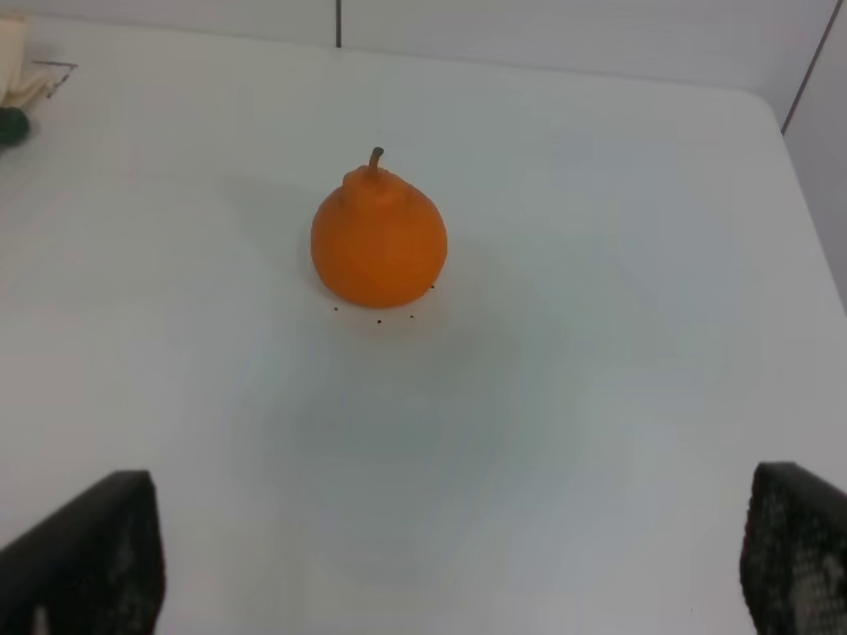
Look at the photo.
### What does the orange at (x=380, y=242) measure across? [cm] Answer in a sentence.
The width across the orange at (x=380, y=242) works out to 8.3 centimeters.

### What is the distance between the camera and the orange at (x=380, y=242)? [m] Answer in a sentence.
The range from the camera to the orange at (x=380, y=242) is 0.460 meters.

